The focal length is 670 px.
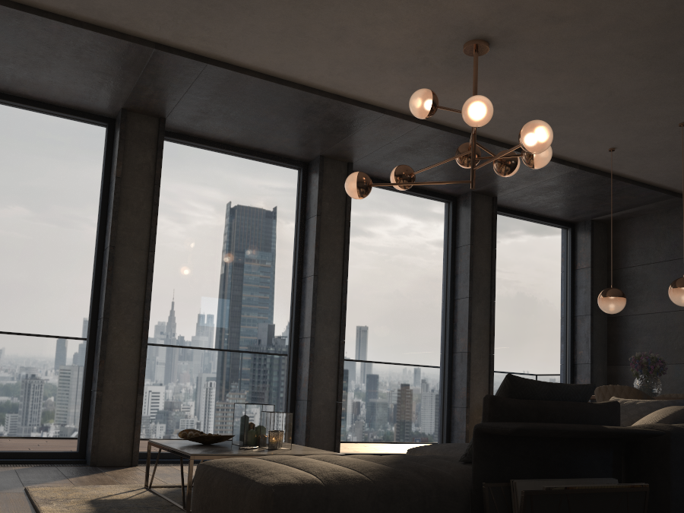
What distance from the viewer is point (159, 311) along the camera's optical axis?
5982 mm

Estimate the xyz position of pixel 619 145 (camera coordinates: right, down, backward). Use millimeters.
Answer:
(2530, -1004, -6313)

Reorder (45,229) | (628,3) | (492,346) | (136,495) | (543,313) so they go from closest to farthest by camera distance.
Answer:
(136,495)
(628,3)
(45,229)
(492,346)
(543,313)

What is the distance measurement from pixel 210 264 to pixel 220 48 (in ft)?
6.97

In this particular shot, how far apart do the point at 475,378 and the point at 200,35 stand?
453 centimetres

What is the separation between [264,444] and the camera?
394 cm

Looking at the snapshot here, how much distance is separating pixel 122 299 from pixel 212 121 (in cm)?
175

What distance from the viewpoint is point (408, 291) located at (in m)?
7.36

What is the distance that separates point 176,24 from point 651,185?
17.2ft

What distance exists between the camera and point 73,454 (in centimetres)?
539

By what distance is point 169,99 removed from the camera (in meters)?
5.62

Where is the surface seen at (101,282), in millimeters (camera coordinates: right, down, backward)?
(-2062, 222, -5713)

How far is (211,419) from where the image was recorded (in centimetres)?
605

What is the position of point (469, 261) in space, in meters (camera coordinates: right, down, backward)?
(1.40, 0.06, -7.47)

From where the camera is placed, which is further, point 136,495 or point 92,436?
point 92,436

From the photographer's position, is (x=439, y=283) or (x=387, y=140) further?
(x=439, y=283)

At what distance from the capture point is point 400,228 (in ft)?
24.4

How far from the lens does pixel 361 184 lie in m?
4.64

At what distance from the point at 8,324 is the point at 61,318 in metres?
0.41

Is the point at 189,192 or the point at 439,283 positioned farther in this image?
the point at 439,283

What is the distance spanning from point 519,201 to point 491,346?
5.73 ft

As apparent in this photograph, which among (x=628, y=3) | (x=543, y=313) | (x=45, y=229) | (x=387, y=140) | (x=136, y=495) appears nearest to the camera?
(x=136, y=495)

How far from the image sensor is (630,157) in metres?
6.59
